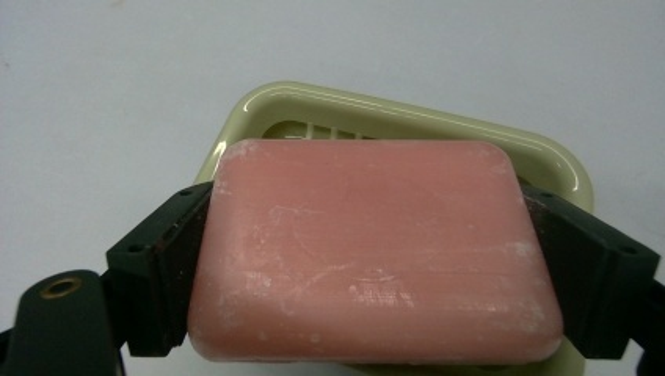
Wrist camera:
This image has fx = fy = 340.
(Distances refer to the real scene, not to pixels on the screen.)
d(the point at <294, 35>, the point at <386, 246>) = 5.9 in
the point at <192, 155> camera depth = 6.2 in
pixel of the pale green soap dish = <408, 118>
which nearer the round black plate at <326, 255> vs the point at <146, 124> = Round black plate not visible
